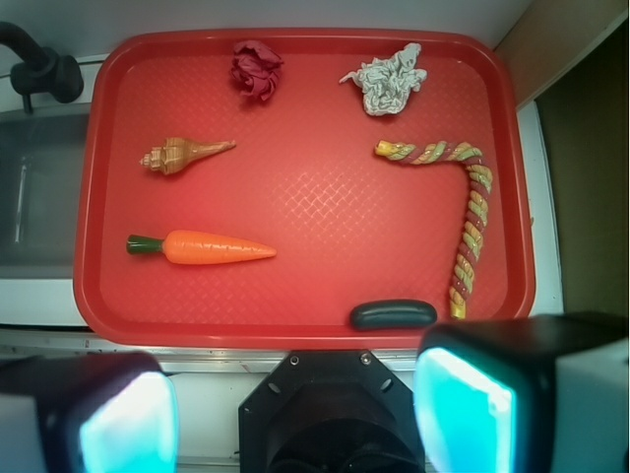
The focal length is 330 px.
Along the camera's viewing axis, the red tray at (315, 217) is 29 cm out.
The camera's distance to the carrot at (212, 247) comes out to 28 cm.
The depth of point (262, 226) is 29 cm.
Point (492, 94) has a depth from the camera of 30 cm.
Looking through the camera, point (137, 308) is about 28 cm away.
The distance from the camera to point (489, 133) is 30 cm.
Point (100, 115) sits 29 cm from the camera.
